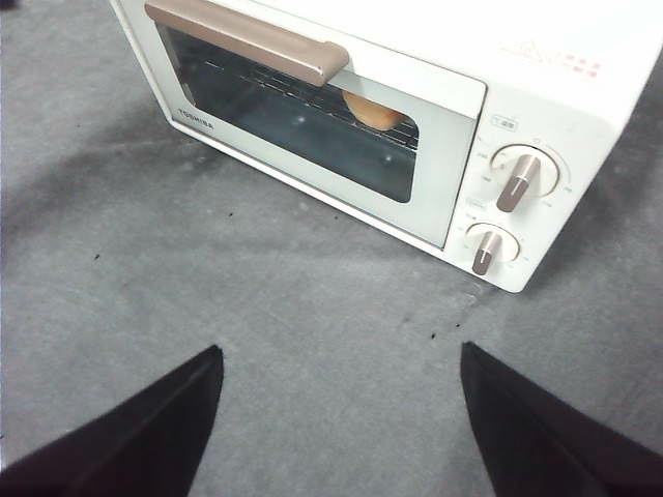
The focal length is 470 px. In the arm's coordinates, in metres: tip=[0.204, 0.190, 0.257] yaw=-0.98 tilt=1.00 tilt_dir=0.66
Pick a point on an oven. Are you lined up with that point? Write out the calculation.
Oven: at (435, 124)
Going straight down, the gripper lands at: (373, 496)
Error right in the picture ≈ 0.047 m
Error up in the picture ≈ 0.171 m
Picture right, in the arm's axes = (cos(yaw), sin(yaw)) = (cos(-0.98), sin(-0.98)) = (0.557, -0.830)
Picture up, in the arm's axes = (-sin(yaw), cos(yaw)) = (0.830, 0.557)
Move = error right * picture right + error up * picture up = 0.047 * (0.557, -0.830) + 0.171 * (0.830, 0.557) = (0.168, 0.056) m
Goal = tip + move = (0.204, 0.190) + (0.168, 0.056) = (0.372, 0.246) m
Distance to move = sqrt(0.168^2 + 0.056^2) = 0.177 m
Lined up (within 0.02 m)? 0.177 >= 0.02, so no
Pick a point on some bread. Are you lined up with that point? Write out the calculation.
Bread: at (375, 113)
Going straight down, the gripper lands at: (373, 496)
Error right in the picture ≈ 0.013 m
Error up in the picture ≈ 0.226 m
Picture right, in the arm's axes = (cos(yaw), sin(yaw)) = (cos(-0.98), sin(-0.98)) = (0.557, -0.830)
Picture up, in the arm's axes = (-sin(yaw), cos(yaw)) = (0.830, 0.557)
Move = error right * picture right + error up * picture up = 0.013 * (0.557, -0.830) + 0.226 * (0.830, 0.557) = (0.195, 0.115) m
Goal = tip + move = (0.204, 0.190) + (0.195, 0.115) = (0.399, 0.305) m
Distance to move = sqrt(0.195^2 + 0.115^2) = 0.226 m
Lined up (within 0.02 m)? 0.226 >= 0.02, so no
